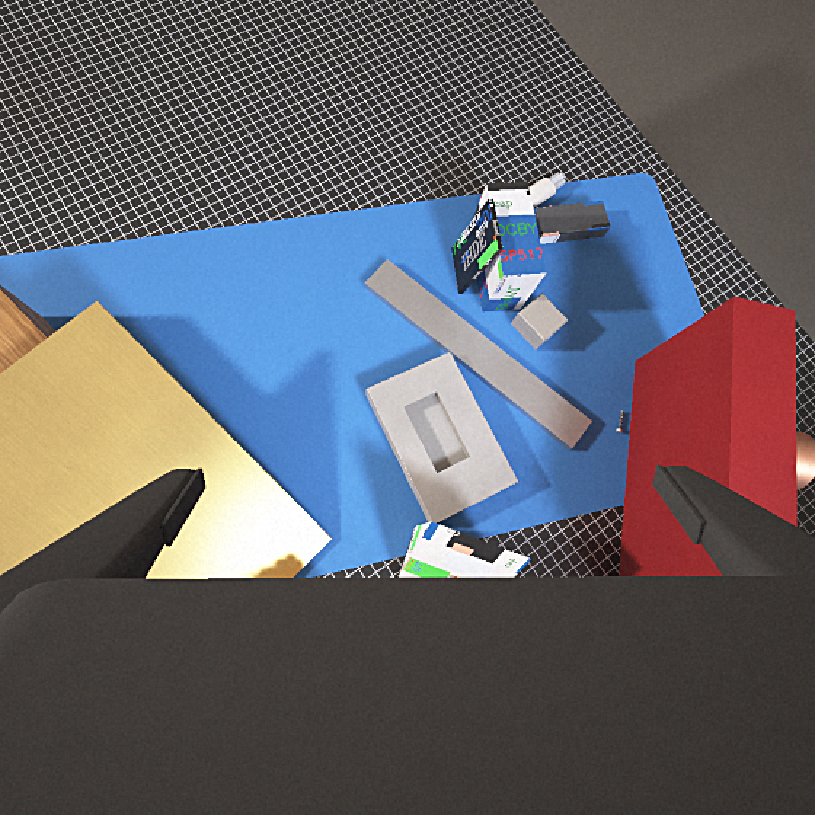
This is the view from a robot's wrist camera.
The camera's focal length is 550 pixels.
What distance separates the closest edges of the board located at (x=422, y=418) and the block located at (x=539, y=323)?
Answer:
6.9 cm.
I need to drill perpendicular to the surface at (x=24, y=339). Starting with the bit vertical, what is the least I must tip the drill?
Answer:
0°.
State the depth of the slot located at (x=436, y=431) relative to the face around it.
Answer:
1.0 cm.
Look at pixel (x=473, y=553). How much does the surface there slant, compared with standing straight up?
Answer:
27°.
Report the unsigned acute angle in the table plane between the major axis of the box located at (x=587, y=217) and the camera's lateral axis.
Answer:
11°.
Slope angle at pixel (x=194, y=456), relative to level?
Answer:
22°.
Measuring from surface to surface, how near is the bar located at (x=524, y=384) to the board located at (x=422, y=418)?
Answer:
0.4 cm.
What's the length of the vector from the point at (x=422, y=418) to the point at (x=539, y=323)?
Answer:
12.9 cm.
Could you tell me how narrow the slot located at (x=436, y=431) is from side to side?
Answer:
3.0 cm.
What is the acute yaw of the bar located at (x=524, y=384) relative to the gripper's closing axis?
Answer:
39°.
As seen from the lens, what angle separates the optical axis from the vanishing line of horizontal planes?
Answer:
74°.
